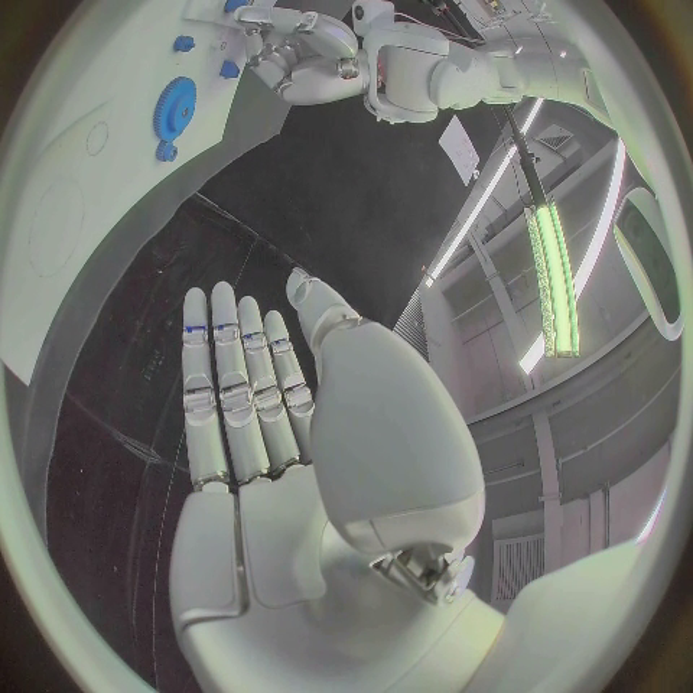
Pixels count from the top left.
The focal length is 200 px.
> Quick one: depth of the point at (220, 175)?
The point at (220, 175) appears at a camera distance of 65.0 centimetres.
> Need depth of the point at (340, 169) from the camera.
The estimated depth of the point at (340, 169) from the camera is 78.1 centimetres.
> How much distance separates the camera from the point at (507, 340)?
The range from the camera to the point at (507, 340) is 200.1 centimetres.
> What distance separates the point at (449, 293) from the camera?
The point at (449, 293) has a depth from the camera of 257.3 centimetres.
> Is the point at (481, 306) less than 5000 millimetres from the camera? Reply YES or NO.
YES
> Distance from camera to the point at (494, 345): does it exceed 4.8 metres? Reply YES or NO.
NO
